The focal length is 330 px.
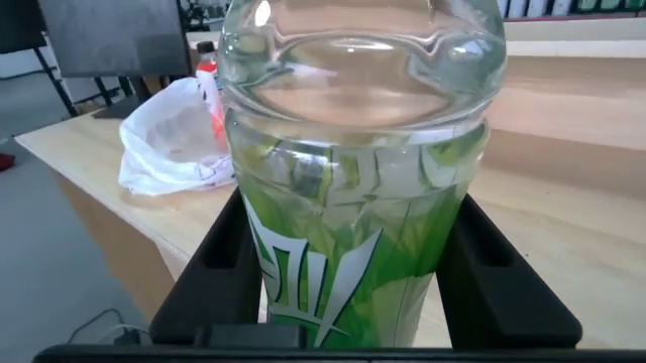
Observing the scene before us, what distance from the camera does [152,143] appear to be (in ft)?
2.115

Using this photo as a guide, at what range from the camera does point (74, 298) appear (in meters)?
1.513

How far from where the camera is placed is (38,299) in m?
1.536

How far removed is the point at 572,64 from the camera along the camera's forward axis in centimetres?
46.2

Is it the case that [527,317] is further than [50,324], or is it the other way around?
[50,324]

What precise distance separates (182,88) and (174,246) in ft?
1.185

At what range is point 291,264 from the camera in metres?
0.085

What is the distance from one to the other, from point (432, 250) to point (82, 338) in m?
1.715

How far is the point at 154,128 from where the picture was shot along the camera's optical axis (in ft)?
2.134

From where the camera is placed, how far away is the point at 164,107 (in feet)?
2.181

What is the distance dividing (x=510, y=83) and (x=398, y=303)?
54.3cm

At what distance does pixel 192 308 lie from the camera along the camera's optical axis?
0.231ft

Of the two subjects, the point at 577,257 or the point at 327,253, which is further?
the point at 577,257

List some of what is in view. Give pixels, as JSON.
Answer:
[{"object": "green-label bottle", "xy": [359, 192]}]

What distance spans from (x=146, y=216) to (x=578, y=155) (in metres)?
0.662

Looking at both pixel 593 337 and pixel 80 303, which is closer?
pixel 593 337

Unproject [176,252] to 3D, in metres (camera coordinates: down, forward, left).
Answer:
(0.094, 0.441, 0.195)

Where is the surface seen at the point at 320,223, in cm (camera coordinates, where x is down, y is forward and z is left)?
(1.0, 7.7, 0.1)
